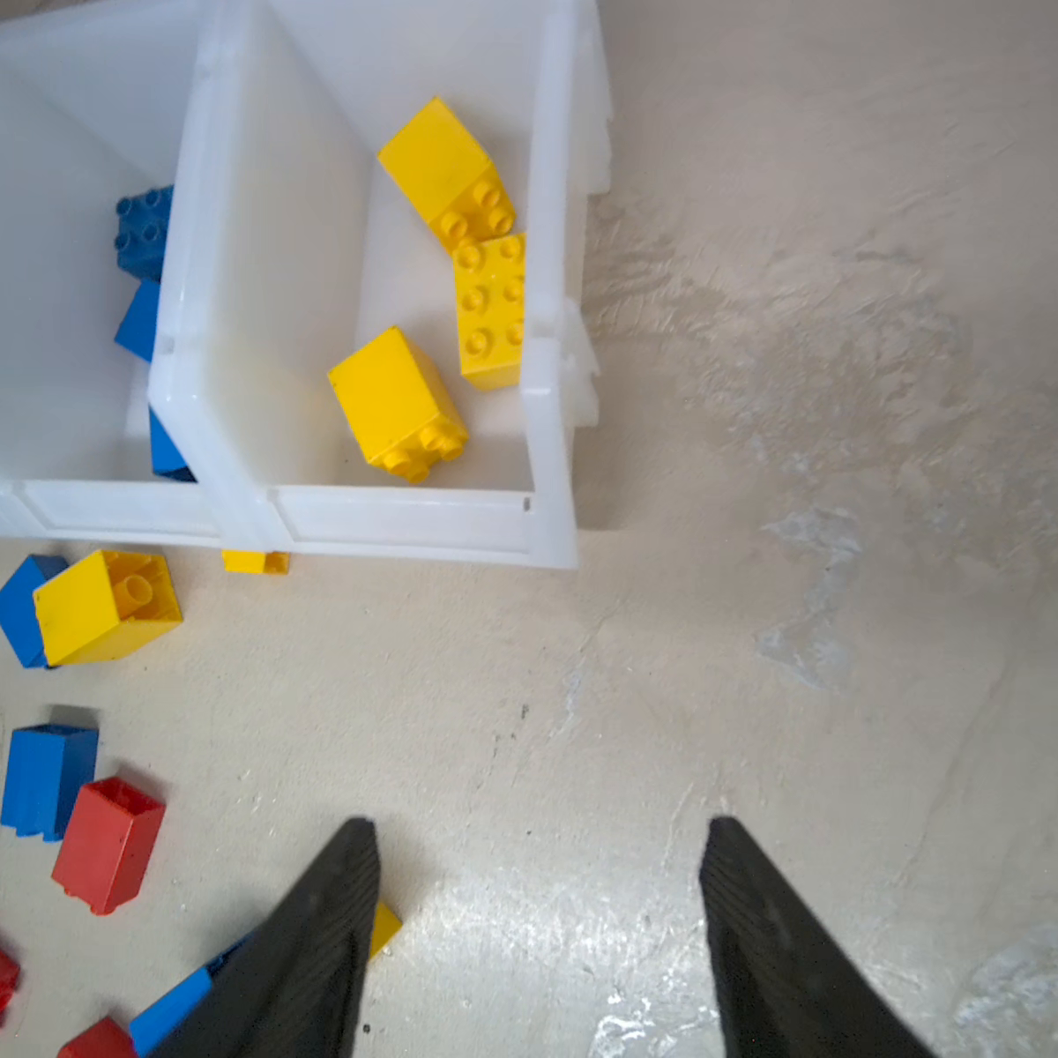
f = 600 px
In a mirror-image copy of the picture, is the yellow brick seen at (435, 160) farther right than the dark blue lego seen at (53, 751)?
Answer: no
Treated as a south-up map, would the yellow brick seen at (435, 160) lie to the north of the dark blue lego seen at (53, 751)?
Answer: no
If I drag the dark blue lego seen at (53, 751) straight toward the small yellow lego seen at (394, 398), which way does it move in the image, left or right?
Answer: right
